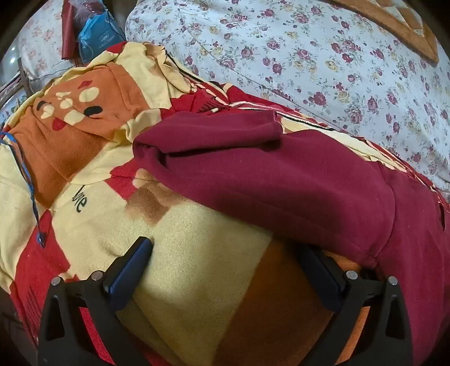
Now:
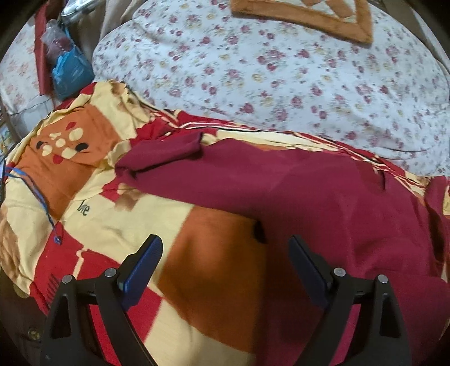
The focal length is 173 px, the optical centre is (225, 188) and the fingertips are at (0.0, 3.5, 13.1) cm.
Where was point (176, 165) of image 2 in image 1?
[241, 156]
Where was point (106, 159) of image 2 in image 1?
[124, 130]
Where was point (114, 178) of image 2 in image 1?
[131, 160]
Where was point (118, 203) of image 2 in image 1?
[132, 204]
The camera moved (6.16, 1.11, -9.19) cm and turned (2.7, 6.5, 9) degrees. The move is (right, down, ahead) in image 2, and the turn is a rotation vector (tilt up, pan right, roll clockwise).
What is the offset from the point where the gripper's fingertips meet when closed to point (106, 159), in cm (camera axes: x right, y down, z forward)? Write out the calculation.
In image 1: (124, 130)
Lens distortion: too large to triangulate
Estimated depth: about 26.1 cm
Right of the camera: about -21.8 cm
Down from the camera: about -5.3 cm
From the fingertips = (right, down, depth) - fingertips = (-21.8, -5.3, 26.1) - (0.0, 3.5, 13.1) = (-21.8, -8.8, 13.0) cm
Is that point where the fingertips would close? no
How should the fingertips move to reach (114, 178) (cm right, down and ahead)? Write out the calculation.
In image 1: (131, 160)
Lens distortion: too large to triangulate
Estimated depth: about 25.7 cm
Right of the camera: about -19.2 cm
Down from the camera: about -1.7 cm
From the fingertips = (right, down, depth) - fingertips = (-19.2, -1.7, 25.7) - (0.0, 3.5, 13.1) = (-19.2, -5.2, 12.6) cm
Is that point where the fingertips would close? no
